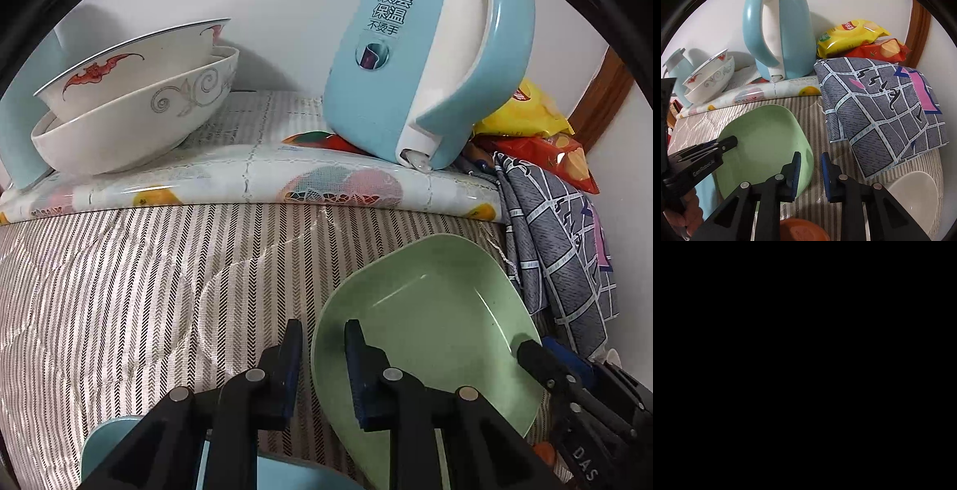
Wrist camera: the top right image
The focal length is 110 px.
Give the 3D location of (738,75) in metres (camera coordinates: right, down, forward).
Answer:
(-0.234, -0.163, 0.283)

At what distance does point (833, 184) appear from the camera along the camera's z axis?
0.069 m

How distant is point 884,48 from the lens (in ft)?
0.463

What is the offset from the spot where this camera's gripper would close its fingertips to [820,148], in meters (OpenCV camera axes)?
(0.011, -0.006, 0.027)

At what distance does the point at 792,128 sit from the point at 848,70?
117 mm

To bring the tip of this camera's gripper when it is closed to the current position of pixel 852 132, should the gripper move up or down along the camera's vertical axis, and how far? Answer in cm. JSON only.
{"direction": "up", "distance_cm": 3.0}

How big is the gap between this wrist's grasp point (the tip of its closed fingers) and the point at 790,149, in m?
0.036

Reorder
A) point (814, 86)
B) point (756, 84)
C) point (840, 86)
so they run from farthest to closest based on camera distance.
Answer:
point (756, 84) > point (814, 86) > point (840, 86)

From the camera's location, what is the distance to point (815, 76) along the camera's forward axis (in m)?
0.197

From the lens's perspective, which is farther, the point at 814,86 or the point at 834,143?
the point at 814,86

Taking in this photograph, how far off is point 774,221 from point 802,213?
9.5 centimetres

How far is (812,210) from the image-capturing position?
11.4 centimetres

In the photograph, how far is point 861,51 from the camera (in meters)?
0.187

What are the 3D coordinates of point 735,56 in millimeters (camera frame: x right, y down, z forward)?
(-259, -240, 271)

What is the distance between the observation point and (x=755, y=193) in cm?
6.0

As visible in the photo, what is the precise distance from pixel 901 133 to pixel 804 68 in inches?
8.12

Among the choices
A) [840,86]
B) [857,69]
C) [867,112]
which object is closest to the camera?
[867,112]

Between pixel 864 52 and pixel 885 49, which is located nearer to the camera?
pixel 885 49

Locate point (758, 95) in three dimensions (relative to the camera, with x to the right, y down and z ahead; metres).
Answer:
(-0.098, -0.057, 0.189)

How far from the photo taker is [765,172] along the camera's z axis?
14.1 centimetres

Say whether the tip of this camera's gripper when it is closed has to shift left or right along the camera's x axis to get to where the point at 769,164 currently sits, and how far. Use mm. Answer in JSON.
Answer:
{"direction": "left", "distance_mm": 59}

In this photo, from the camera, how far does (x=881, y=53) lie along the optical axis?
15.0cm

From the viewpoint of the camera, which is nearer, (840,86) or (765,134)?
(840,86)

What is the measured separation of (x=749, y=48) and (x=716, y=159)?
145 millimetres

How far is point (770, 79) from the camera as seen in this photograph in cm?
20.8

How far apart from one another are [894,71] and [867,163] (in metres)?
0.156

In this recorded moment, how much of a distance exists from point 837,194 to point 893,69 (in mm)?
196
